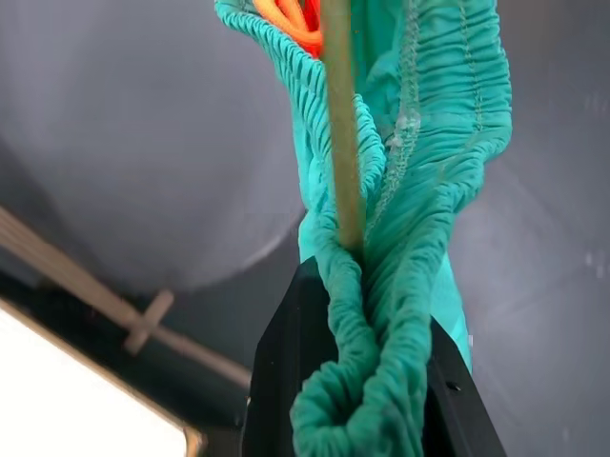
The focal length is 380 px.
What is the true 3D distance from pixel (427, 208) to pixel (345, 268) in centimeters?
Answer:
2.1 cm
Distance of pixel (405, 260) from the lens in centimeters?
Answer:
6.5 cm
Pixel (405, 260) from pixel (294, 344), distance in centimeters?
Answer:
2.4 cm
